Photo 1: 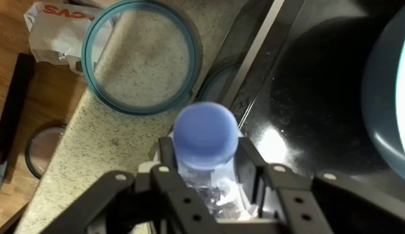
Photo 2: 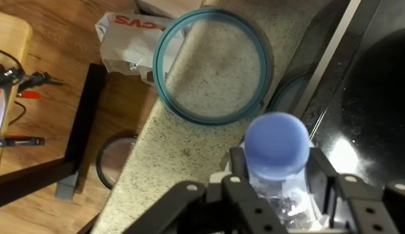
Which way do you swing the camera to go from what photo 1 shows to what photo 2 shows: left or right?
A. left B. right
A. left
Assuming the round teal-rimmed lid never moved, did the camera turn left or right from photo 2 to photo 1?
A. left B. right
B. right
